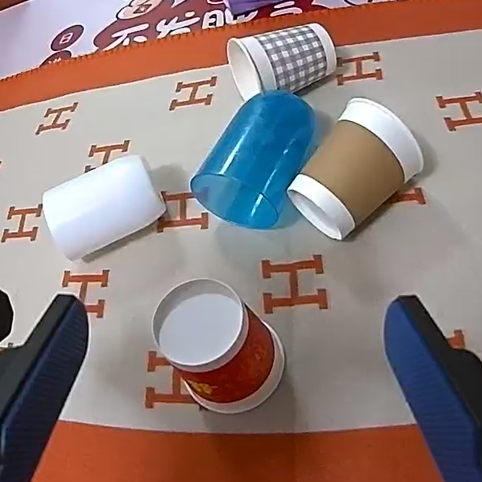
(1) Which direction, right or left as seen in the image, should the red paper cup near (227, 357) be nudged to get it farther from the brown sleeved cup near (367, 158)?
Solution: left
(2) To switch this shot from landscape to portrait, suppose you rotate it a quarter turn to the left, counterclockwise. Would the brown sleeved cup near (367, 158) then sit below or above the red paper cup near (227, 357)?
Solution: above
